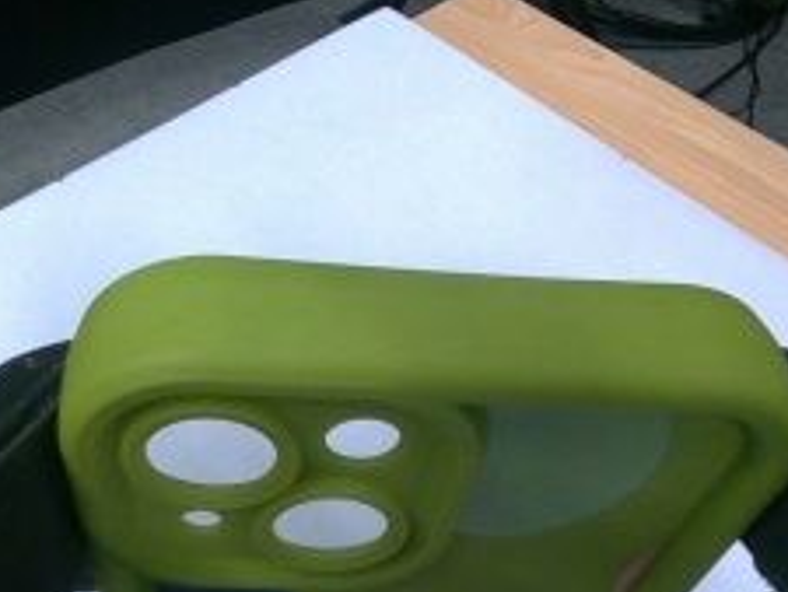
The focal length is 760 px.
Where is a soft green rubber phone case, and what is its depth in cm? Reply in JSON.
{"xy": [422, 471], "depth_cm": 8.2}
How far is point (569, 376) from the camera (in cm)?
7.1
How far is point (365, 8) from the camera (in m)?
1.454
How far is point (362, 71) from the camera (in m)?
0.475
